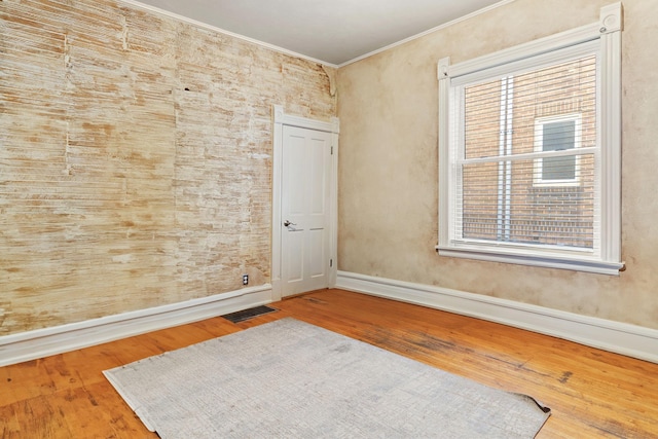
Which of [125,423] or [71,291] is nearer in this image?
[125,423]

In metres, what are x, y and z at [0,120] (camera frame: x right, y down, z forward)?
(-2.44, -0.73, 2.67)

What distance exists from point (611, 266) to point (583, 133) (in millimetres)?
1117

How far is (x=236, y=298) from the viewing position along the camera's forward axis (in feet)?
13.1

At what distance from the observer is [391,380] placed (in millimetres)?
2359

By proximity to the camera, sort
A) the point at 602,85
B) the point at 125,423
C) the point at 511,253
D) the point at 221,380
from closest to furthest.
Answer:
1. the point at 125,423
2. the point at 221,380
3. the point at 602,85
4. the point at 511,253

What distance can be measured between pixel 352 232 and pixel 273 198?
3.95 ft

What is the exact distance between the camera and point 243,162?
159 inches

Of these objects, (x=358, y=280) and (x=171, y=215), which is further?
(x=358, y=280)

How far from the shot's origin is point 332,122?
494cm

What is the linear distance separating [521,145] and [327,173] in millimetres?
2400

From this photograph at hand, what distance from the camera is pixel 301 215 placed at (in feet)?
15.2

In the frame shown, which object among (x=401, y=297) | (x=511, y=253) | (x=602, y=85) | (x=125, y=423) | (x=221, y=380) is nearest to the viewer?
(x=125, y=423)

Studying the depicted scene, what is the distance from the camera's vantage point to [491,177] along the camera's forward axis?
11.8ft

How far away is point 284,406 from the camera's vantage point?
206 centimetres

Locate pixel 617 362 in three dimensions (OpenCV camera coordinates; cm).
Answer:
(211, 105, 263)

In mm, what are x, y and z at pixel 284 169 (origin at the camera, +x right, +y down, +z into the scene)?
(-551, -621, 4422)

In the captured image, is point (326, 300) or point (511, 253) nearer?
point (511, 253)

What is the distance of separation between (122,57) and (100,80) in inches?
12.1

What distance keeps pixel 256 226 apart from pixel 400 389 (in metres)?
2.53

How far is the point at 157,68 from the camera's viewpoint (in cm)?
341

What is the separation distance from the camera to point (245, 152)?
4.06m

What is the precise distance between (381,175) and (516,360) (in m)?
2.53
